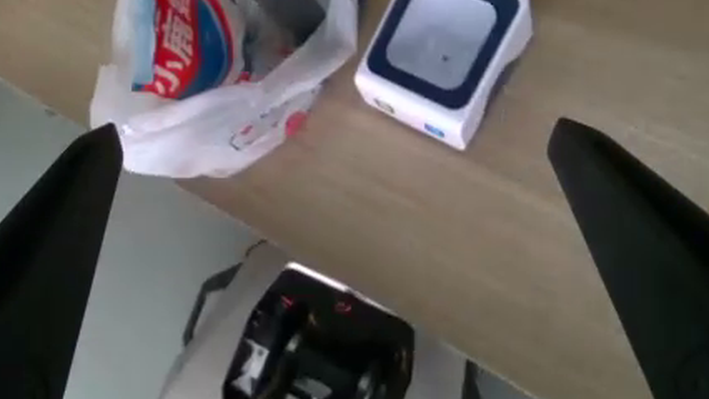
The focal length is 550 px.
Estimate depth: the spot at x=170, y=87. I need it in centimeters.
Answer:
About 42.6 cm.
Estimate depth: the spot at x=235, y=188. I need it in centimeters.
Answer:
About 49.6 cm.
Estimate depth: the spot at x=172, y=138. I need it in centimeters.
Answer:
About 42.6 cm.
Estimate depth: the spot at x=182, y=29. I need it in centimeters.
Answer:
About 42.6 cm.
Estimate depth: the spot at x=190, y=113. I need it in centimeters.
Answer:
About 41.7 cm.
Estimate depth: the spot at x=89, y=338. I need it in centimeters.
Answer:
About 138.6 cm.
